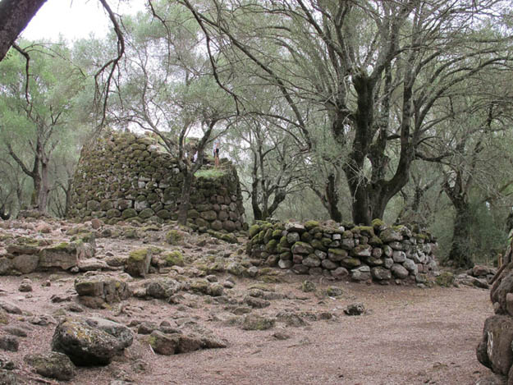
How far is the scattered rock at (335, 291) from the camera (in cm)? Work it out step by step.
Endpoints: (326, 291), (342, 291)
Physical size ≈ 26.8 cm
Size in pixels = 342 − 326 = 16 px
Focal length ≈ 400 px
Distance from the camera = focal length × physical size ÷ size in pixels = 400 × 26.8 ÷ 16 = 670.0 cm
